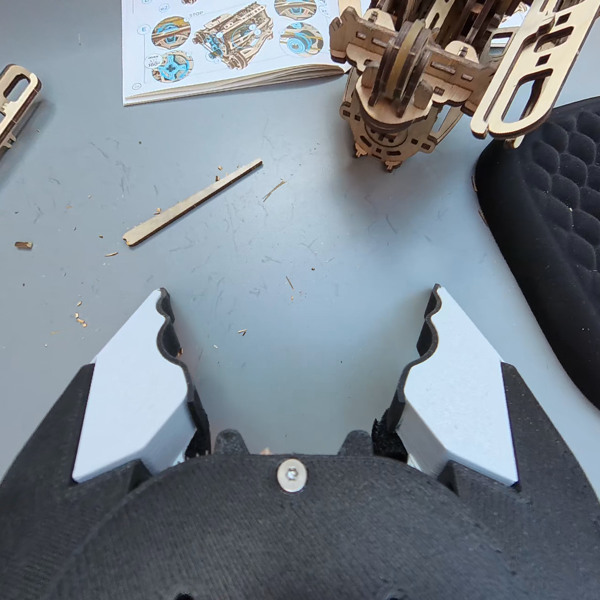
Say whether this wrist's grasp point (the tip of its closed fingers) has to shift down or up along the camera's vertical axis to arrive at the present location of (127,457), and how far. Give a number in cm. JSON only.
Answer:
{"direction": "down", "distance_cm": 5.0}

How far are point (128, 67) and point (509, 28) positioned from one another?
0.235m

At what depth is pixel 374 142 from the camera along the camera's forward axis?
0.481 feet

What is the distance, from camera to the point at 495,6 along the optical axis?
10.1 cm

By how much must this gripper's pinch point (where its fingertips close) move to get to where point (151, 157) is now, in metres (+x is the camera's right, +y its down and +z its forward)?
(-0.095, -0.078, 0.010)

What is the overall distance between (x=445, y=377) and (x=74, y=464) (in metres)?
0.096

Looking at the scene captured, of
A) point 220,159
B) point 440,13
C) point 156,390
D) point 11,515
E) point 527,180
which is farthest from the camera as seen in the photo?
point 220,159

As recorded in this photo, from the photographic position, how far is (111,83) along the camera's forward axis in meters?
0.175

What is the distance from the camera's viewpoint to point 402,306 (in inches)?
5.50

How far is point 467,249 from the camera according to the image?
0.146 meters

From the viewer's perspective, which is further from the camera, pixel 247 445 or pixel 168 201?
pixel 168 201

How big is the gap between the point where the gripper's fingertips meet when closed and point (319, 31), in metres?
0.170

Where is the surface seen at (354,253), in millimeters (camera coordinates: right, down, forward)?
(32, -27, 147)

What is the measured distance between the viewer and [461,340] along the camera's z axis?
8.8 cm

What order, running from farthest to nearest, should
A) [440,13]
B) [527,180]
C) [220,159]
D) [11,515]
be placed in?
1. [220,159]
2. [527,180]
3. [440,13]
4. [11,515]

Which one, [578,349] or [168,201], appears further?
[168,201]

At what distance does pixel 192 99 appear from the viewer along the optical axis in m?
0.172

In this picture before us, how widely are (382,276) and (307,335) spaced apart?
5.4cm

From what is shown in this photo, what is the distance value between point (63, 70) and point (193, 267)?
0.181m

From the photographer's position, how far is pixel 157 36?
0.180 metres

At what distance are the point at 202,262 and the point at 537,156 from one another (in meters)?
0.194

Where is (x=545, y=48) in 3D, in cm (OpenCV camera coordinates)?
(8.9, -9.1, 9.1)

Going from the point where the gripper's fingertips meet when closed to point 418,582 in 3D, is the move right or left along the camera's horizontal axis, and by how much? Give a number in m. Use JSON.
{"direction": "right", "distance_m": 0.019}

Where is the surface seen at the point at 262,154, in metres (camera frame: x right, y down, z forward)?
(-0.024, -0.094, 0.162)

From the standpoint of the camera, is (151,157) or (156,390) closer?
(156,390)

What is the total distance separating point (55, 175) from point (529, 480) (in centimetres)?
26.0

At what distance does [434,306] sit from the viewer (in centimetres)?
11.0
